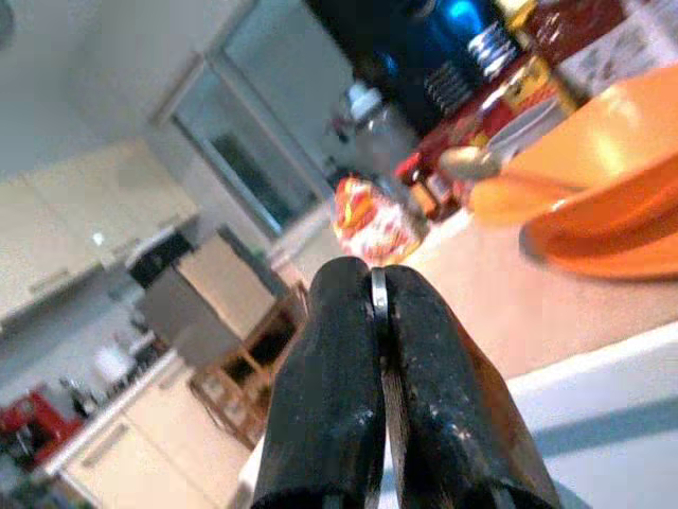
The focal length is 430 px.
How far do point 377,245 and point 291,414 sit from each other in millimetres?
585

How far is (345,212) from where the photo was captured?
65.1cm

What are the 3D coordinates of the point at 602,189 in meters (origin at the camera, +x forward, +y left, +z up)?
(0.236, -0.146, 0.033)

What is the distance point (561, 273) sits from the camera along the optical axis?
308mm

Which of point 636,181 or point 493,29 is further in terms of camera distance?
point 493,29

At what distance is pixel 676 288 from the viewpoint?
0.728 feet

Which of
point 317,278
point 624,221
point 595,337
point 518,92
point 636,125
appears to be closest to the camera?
point 317,278

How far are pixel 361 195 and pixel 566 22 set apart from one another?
12.85 inches

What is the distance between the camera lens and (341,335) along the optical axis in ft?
0.21

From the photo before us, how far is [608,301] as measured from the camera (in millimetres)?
250

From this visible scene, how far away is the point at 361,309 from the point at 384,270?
0.71 inches

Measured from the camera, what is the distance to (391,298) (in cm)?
8.0

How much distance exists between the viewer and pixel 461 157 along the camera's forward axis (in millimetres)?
412

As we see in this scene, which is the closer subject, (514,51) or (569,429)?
(569,429)

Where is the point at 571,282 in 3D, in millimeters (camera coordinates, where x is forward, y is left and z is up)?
(290, -158, -22)

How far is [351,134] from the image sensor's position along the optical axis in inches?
28.91

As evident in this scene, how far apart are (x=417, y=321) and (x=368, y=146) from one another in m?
0.69

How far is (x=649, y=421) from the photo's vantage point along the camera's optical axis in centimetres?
23.8

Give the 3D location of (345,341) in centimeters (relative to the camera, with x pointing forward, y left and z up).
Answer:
(6.4, -0.1, -1.4)

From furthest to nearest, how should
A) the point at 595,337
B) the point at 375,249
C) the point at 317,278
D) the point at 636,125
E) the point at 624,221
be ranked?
1. the point at 375,249
2. the point at 636,125
3. the point at 624,221
4. the point at 595,337
5. the point at 317,278

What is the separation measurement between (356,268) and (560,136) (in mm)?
375

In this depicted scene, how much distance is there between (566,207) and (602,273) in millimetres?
46

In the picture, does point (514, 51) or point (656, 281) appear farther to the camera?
point (514, 51)
